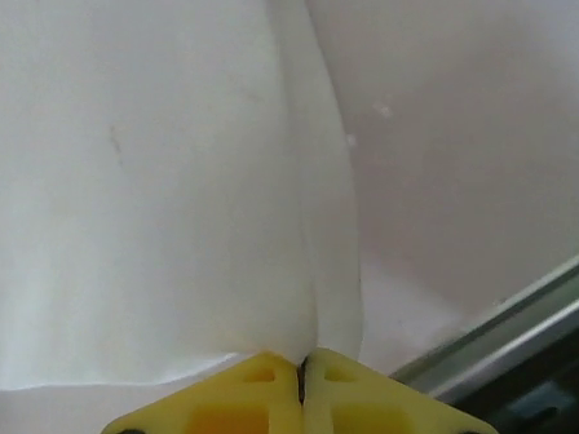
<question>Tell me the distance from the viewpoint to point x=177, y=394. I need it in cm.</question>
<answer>roughly 7.5 centimeters</answer>
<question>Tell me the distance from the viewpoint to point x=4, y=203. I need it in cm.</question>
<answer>roughly 11.9 centimeters</answer>
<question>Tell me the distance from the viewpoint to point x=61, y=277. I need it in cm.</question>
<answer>roughly 12.9 centimeters</answer>
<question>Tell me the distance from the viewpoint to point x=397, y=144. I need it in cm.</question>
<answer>roughly 12.7 centimeters</answer>
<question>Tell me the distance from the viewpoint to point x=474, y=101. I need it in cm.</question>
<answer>roughly 12.5 centimeters</answer>
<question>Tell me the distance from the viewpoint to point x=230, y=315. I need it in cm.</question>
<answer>roughly 13.7 centimeters</answer>
